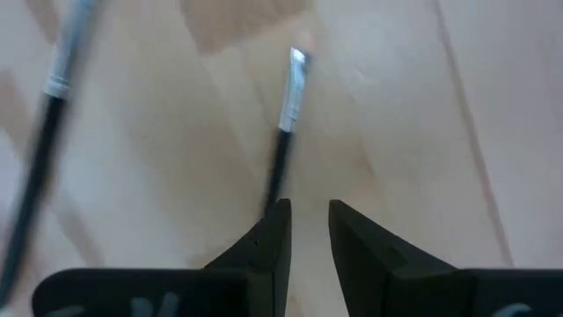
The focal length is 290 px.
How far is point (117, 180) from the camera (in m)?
0.119
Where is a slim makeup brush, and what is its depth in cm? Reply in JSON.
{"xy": [75, 27], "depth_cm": 10.8}
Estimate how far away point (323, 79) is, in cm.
11.1
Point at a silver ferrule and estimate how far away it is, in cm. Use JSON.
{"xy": [300, 58], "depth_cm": 11.0}
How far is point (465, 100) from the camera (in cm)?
11.2
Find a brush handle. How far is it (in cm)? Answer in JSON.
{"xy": [284, 136], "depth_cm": 11.5}
